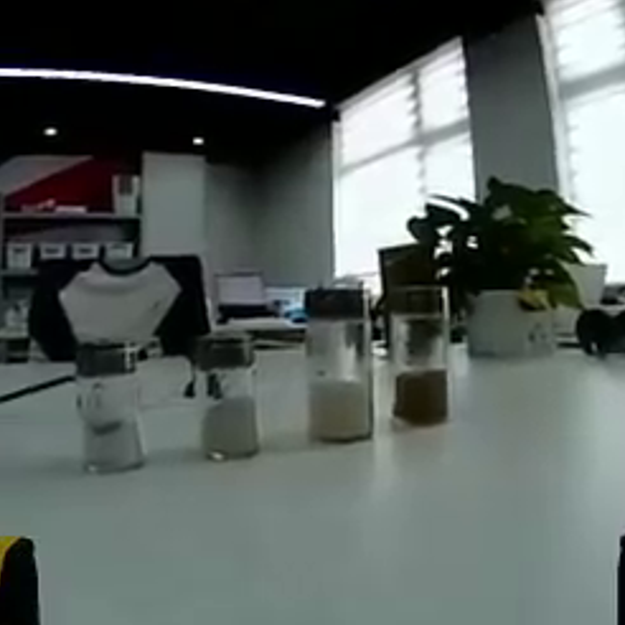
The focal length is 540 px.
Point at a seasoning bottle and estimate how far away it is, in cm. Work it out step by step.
Position in the image: (334, 311)
Edge pixels: (307, 365), (368, 363)
Apparent size = sqrt((368 - 307)^2 + (365 - 363)^2) = 61 px
Real size ≈ 4.8 cm
Distance from the camera = focal length * real size / apparent size = 540 * 4.8 / 61 = 42.5 cm
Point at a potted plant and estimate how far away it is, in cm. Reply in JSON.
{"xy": [504, 250], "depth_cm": 102.0}
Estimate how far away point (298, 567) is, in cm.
20.8
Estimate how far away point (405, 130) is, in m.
3.838
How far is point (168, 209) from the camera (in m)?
5.179
